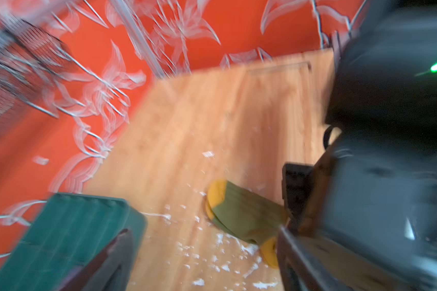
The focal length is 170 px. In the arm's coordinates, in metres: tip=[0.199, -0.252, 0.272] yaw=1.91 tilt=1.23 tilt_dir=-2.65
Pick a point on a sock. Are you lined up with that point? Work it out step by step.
Sock: pixel (242, 211)
Going straight down, the gripper lands at: (262, 281)
Gap right in the image ≈ -0.012 m
Gap up in the image ≈ 0.103 m
Image right, in the arm's axes = (cos(yaw), sin(yaw)) = (cos(1.91), sin(1.91)) = (-0.333, 0.943)
Image up, in the arm's axes = (-sin(yaw), cos(yaw)) = (-0.943, -0.333)
Move = gap right × image right + gap up × image up = -0.012 × (-0.333, 0.943) + 0.103 × (-0.943, -0.333) = (-0.093, -0.046) m
New position = tip + move = (0.199, -0.252) + (-0.093, -0.046) = (0.106, -0.298) m
Distance to move = √((-0.093)² + (-0.046)²) = 0.104 m
Lined up (within 0.02 m)? 0.104 ≥ 0.02, so no
